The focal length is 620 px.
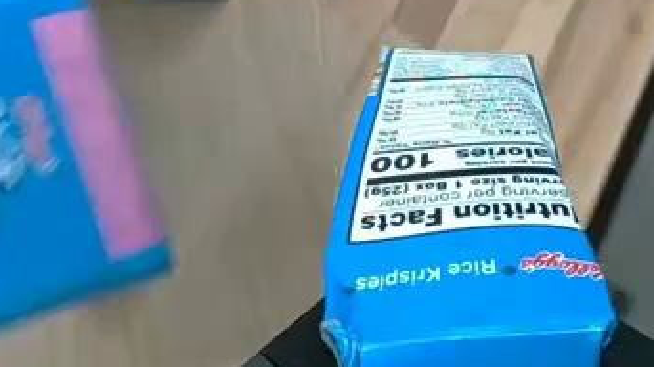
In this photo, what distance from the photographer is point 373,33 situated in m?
0.464

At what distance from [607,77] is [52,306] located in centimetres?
50.2

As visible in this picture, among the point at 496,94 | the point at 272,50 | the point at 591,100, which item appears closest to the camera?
the point at 496,94

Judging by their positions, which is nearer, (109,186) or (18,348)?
(109,186)

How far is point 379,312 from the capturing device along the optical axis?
74mm

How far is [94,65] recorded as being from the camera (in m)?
0.149

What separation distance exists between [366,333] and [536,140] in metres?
0.048

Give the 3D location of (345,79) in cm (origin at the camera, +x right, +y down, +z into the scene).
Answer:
(1.4, -7.5, 45.4)

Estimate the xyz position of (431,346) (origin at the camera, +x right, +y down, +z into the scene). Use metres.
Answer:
(0.012, 0.019, 0.069)

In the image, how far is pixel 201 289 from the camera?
10.67 inches

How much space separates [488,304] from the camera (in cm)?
7.2

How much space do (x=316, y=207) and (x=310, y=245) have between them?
0.018m

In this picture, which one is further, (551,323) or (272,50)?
(272,50)

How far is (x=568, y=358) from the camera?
0.069 m

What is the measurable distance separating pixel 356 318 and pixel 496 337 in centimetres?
1.7

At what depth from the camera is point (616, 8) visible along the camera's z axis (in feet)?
1.739

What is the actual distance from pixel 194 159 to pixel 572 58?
37.0cm

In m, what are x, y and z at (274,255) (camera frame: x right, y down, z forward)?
(-0.023, 0.032, 0.281)

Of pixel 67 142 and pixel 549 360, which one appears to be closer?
pixel 549 360

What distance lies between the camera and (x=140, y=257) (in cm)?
14.8

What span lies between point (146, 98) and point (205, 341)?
0.106 metres

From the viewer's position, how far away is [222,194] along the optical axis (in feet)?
0.910

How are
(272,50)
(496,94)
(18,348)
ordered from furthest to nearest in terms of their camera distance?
1. (272,50)
2. (18,348)
3. (496,94)
